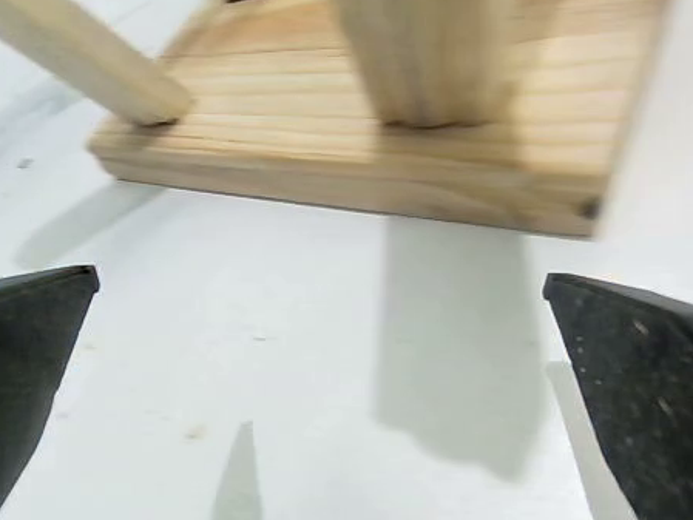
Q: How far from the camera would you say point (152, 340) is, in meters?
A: roughly 0.162 m
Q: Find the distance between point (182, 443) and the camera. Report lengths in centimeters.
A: roughly 13.6 cm
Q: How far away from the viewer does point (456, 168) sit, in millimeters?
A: roughly 133 mm
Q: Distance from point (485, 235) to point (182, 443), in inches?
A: roughly 4.2 in
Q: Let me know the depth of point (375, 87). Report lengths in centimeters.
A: roughly 13.8 cm
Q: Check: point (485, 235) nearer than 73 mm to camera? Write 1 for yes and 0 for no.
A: 0
